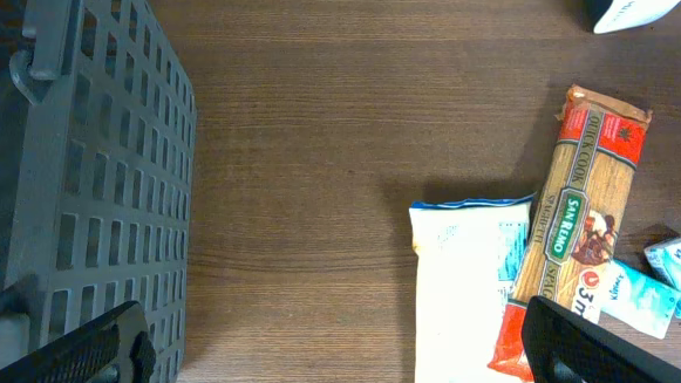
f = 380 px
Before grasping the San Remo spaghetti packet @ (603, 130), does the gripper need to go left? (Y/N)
N.
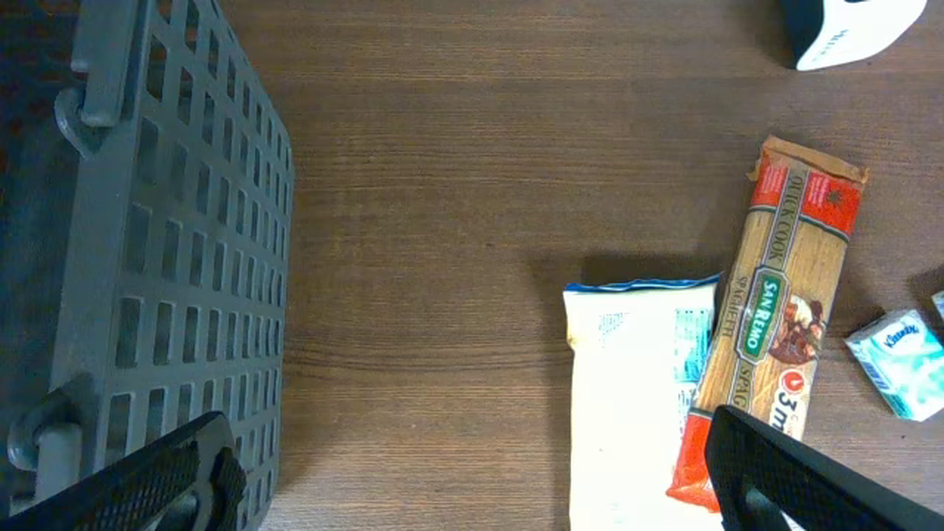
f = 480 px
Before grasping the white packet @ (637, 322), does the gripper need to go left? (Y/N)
N.
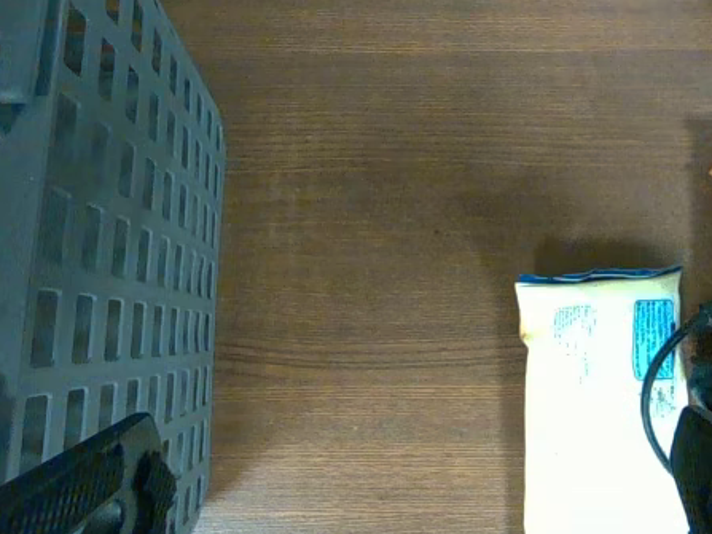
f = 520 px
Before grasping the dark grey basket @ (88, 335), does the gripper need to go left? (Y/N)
Y.
